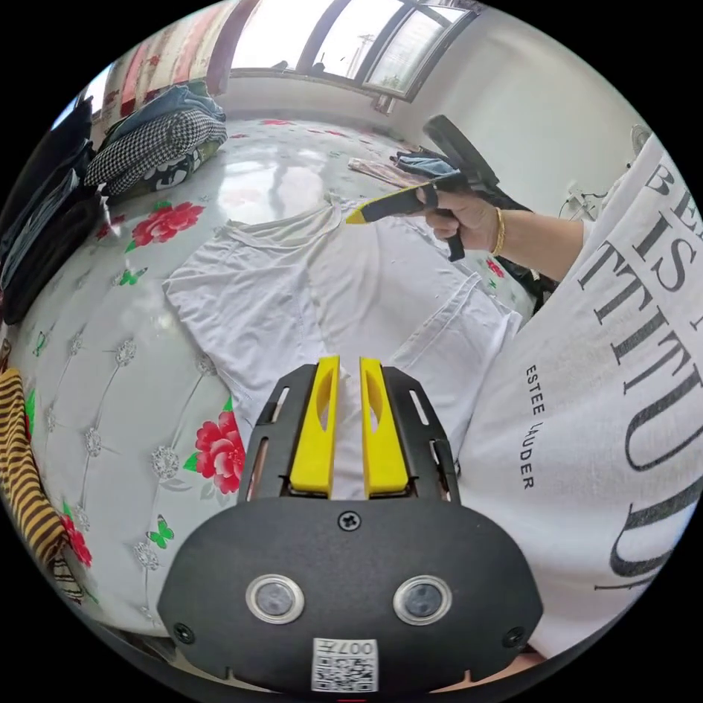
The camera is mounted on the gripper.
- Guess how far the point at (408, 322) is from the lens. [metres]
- 0.289 m from the camera.
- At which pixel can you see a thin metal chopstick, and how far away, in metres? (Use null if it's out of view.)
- null
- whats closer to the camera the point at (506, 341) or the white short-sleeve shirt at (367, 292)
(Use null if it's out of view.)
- Looks like the white short-sleeve shirt at (367, 292).
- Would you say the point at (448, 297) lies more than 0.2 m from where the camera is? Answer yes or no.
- yes
